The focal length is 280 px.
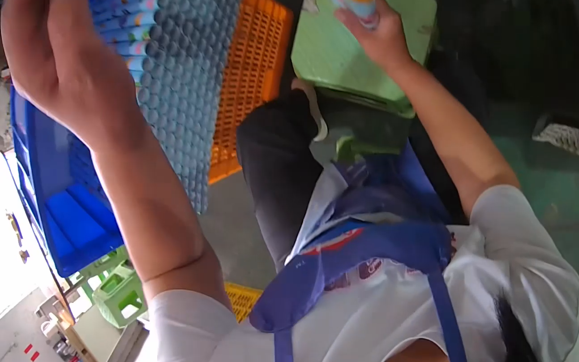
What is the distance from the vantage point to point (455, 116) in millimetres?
330

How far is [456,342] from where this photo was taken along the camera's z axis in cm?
15.0

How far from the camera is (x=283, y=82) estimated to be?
104.6 centimetres

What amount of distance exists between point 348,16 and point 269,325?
387 millimetres

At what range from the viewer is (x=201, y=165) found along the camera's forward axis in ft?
2.27

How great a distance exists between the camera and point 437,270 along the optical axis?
211 mm

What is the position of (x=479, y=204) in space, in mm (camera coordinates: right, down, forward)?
(243, 24, 293)

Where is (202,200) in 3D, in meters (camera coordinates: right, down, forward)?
(-0.242, 0.051, 0.742)

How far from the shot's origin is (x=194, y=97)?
57.7 cm

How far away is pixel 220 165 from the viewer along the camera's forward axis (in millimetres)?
899

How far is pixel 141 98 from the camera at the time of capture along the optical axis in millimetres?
452

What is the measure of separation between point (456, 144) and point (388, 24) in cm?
19.3

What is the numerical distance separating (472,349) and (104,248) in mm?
683

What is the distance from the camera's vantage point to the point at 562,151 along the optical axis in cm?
66.9

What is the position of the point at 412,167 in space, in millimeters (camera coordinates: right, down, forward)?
(223, -29, 469)

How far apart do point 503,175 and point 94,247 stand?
81.3 centimetres

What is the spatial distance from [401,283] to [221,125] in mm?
731
